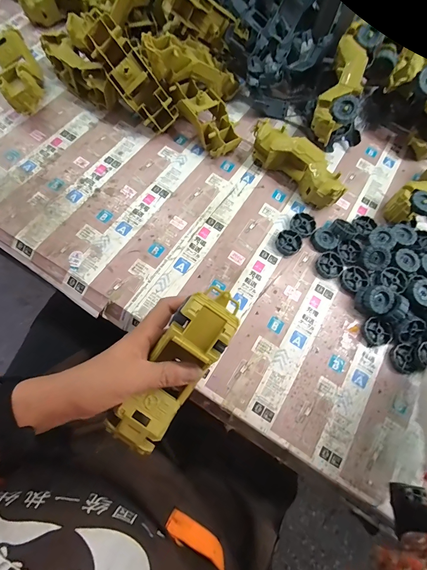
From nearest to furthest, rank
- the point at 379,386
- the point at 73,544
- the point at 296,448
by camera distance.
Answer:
the point at 73,544
the point at 296,448
the point at 379,386

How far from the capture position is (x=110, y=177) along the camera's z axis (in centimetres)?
46.8

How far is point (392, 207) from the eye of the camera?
0.464 meters

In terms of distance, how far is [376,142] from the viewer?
0.547 metres

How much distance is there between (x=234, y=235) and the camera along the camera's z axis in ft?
1.469

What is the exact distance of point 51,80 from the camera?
536 mm

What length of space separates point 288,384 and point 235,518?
0.672 ft

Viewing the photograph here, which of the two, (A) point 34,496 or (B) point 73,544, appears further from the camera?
(A) point 34,496

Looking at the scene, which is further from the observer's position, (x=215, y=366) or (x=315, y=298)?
(x=315, y=298)

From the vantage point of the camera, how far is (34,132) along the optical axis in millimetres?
491

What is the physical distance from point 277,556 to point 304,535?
104 mm

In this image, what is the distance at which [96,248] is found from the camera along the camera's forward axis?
42.2 centimetres

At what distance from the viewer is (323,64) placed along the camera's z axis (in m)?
0.528

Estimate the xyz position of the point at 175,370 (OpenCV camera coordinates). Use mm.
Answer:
(-35, 78, 269)

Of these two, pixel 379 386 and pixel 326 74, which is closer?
pixel 379 386

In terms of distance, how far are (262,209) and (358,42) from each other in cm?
28.4

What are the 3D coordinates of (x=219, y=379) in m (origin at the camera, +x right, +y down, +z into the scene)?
(0.008, 0.120, 0.376)

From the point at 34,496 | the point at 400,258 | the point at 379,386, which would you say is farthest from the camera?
the point at 400,258

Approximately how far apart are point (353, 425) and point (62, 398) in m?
0.339

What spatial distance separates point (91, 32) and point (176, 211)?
291mm

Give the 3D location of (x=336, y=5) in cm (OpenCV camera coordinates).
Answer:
(20.4, -46.4, 49.3)

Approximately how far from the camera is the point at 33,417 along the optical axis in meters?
0.256

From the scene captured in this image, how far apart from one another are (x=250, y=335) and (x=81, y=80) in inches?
19.68
